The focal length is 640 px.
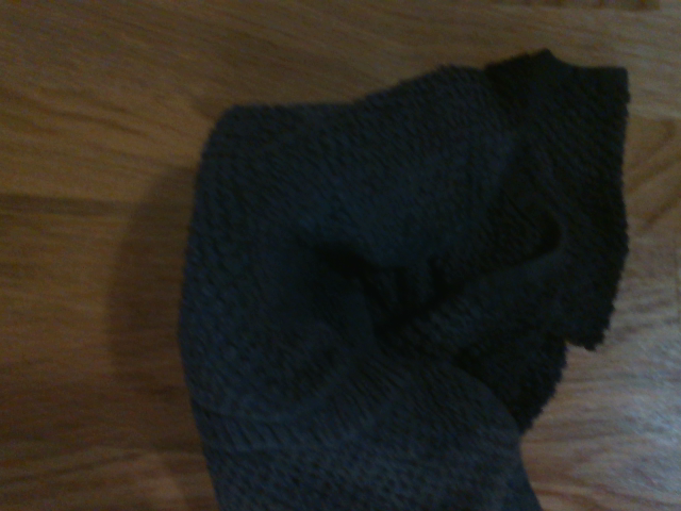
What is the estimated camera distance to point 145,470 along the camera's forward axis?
251 millimetres

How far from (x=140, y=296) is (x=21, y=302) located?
4.9 cm

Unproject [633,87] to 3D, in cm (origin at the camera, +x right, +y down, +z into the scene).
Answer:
(12.3, -6.8, 27.5)

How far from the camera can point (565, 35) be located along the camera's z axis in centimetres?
28.1

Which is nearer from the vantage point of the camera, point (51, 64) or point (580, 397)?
point (580, 397)

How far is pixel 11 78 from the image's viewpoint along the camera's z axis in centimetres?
29.0

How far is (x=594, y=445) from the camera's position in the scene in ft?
0.804

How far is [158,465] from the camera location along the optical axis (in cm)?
25.2

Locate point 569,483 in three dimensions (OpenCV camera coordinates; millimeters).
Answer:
(85, 87, 242)

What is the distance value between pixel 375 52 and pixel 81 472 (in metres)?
0.210

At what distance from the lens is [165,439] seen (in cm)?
25.4

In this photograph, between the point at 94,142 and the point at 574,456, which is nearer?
the point at 574,456

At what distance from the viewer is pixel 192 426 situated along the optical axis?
0.835 feet

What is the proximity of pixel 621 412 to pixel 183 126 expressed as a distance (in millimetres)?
213

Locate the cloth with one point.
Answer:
[394,309]

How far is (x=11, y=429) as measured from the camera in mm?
257

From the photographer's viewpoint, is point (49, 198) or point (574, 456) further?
point (49, 198)

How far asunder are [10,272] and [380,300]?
158mm
